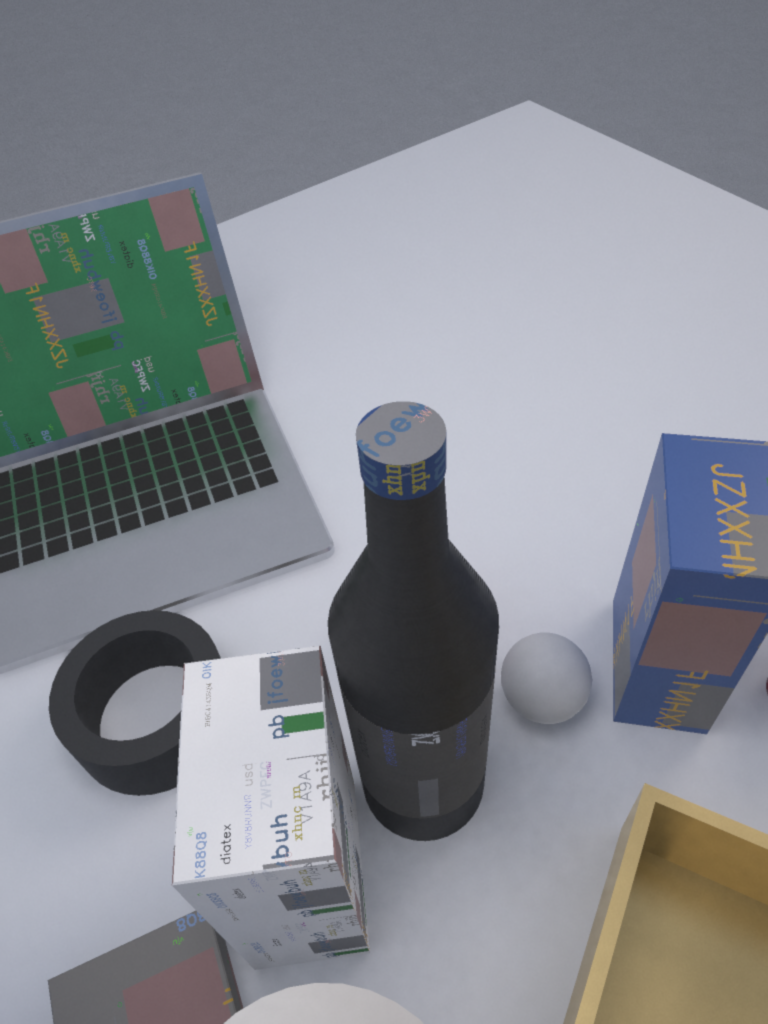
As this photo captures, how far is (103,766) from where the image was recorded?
45.9 centimetres

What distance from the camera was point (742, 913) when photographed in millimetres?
426

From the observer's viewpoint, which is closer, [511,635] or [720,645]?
[720,645]

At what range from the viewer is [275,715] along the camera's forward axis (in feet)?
1.112

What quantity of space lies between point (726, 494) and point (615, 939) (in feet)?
0.726

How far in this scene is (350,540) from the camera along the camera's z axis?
61.3cm

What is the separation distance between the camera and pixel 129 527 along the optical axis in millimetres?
619

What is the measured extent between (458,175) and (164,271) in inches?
18.81

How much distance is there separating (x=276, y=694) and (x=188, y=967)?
174 millimetres

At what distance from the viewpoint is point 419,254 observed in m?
0.865

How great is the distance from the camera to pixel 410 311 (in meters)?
0.799

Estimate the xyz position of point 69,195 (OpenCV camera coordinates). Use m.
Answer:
(-0.925, -0.931, 2.300)

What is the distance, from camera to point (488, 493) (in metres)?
0.635

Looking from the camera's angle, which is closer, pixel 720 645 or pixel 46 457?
pixel 720 645

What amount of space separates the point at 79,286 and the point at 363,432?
47.0 cm

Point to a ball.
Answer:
(546,678)

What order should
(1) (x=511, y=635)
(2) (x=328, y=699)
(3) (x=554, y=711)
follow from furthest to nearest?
(1) (x=511, y=635)
(3) (x=554, y=711)
(2) (x=328, y=699)

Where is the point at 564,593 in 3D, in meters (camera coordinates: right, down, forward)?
(0.131, 0.059, 0.569)
